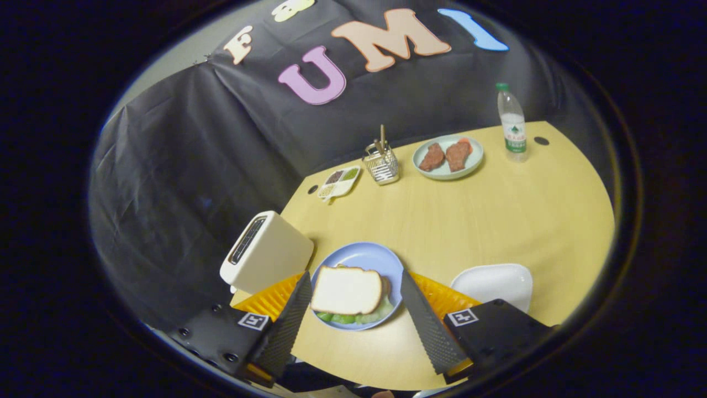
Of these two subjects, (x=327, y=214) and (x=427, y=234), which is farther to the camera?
(x=327, y=214)

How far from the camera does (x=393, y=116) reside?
2.088 feet

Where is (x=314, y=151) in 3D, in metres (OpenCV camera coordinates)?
(-0.234, -0.335, 0.915)

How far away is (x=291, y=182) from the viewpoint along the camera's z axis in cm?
102.0

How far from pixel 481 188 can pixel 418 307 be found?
0.35 metres

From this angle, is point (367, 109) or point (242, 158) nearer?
point (367, 109)

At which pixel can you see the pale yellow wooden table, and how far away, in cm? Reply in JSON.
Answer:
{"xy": [470, 221], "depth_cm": 29.3}

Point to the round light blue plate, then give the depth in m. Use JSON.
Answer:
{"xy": [365, 257], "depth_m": 0.343}

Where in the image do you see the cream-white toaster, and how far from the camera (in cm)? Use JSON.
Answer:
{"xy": [267, 251], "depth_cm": 33.4}

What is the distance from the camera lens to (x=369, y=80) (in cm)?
52.5

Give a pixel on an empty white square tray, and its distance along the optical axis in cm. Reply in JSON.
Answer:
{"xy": [495, 282], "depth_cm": 19.0}

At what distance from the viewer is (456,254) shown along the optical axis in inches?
10.42

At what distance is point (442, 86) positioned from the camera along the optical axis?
447mm

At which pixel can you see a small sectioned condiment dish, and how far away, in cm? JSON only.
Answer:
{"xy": [339, 183], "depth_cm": 61.7}

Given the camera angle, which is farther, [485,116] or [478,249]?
[485,116]

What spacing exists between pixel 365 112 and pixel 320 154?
37.4 cm

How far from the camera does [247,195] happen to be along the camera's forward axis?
821 millimetres

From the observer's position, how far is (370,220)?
0.43 m

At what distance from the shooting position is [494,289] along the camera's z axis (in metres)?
0.18

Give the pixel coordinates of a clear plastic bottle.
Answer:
(512, 124)

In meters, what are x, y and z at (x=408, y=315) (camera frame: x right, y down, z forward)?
(0.079, 0.195, 0.226)

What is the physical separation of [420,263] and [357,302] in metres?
0.13

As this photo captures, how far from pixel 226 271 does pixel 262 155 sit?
823 millimetres
